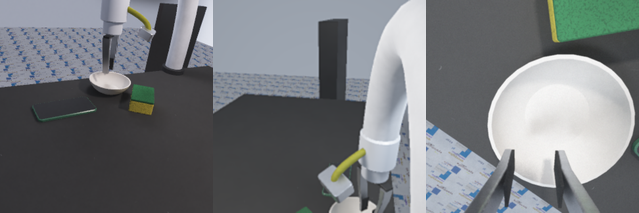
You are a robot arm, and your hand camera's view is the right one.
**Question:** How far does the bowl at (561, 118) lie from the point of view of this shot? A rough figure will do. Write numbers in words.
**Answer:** eighteen centimetres

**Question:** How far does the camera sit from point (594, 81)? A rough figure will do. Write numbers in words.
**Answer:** sixteen centimetres

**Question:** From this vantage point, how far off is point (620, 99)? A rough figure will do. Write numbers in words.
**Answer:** fifteen centimetres

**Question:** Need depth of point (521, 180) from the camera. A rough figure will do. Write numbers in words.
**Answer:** twenty-two centimetres

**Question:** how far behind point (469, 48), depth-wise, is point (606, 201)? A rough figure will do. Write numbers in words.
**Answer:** six centimetres

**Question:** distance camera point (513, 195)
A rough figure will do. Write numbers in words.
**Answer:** one hundred thirty-nine centimetres

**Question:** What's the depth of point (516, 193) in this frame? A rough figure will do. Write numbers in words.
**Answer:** one hundred thirty-eight centimetres

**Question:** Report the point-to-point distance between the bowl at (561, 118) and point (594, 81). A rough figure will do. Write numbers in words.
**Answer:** five centimetres

